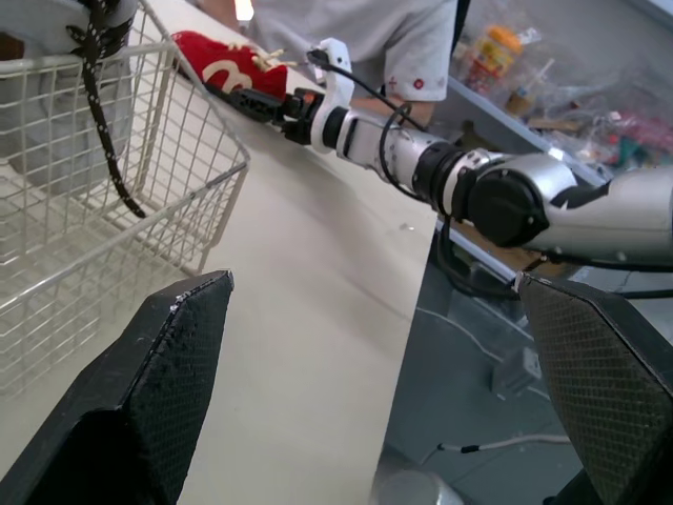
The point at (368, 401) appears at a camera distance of 29.9 centimeters.
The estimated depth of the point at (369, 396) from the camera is 30.3 centimeters.
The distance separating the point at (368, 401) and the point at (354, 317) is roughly 7.7 centimeters.
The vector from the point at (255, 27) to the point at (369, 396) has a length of 81.8 centimeters.
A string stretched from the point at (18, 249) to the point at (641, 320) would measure 31.5 centimeters.
